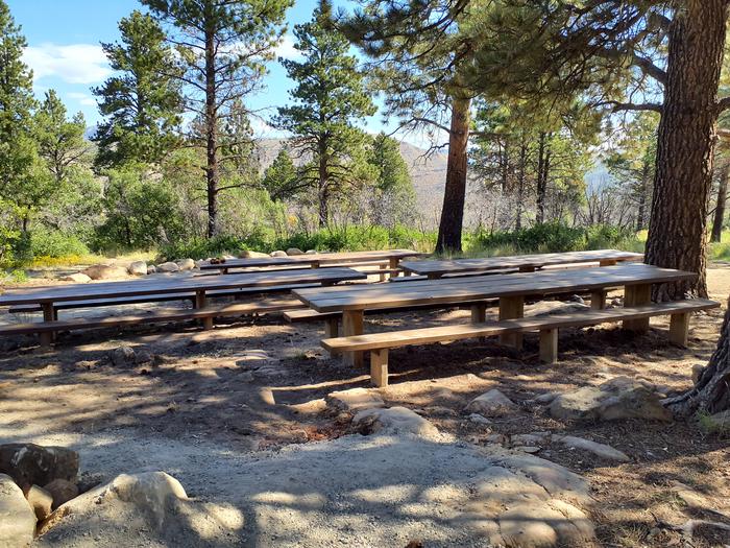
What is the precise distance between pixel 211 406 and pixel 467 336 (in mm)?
1970

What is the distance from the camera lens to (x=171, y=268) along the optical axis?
1265cm

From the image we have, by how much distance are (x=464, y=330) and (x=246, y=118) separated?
13.6 metres

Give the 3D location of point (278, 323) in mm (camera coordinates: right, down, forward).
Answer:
(-1012, 576, 7109)

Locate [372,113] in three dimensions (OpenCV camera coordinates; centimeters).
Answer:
(31, -639, 2405)

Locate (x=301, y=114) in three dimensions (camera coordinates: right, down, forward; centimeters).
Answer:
(-240, -607, 2300)

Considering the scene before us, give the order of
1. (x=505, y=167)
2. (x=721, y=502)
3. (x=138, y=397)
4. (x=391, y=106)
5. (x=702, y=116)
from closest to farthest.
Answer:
(x=721, y=502) < (x=138, y=397) < (x=702, y=116) < (x=391, y=106) < (x=505, y=167)

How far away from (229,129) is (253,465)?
1532 centimetres

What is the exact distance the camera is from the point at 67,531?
2.06 m

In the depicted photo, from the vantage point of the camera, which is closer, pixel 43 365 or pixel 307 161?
pixel 43 365

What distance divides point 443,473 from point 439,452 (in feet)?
0.86

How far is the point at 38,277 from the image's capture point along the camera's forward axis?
12.1m

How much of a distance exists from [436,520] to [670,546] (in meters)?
0.87

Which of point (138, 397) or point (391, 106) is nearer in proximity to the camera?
point (138, 397)

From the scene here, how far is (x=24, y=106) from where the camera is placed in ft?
75.4

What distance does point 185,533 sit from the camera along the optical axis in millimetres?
2133

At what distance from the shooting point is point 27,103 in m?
23.0

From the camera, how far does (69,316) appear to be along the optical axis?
24.0ft

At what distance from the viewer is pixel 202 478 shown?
2.71 meters

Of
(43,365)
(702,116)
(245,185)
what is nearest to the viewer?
(43,365)

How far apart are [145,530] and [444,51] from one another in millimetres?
7505

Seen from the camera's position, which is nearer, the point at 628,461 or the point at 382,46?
the point at 628,461

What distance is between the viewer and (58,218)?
20.1m
